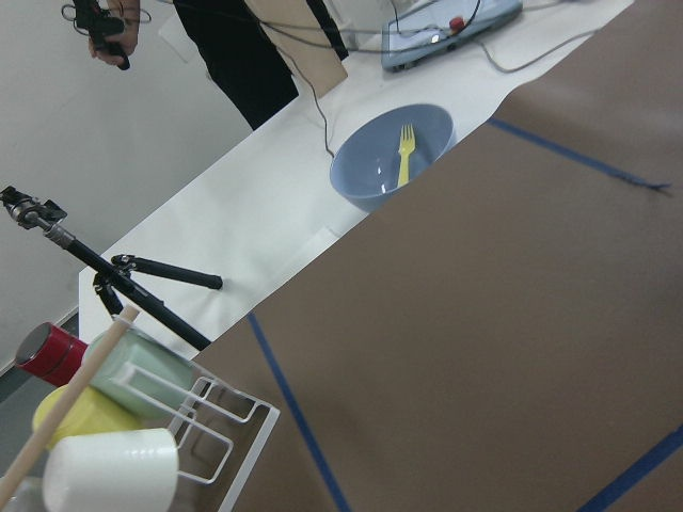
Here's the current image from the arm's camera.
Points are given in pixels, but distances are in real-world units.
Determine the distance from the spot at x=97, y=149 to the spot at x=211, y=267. 1.600 m
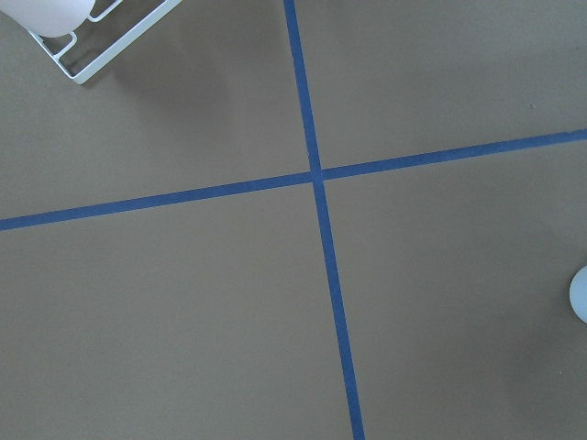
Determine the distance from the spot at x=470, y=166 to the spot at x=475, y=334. 0.151 m
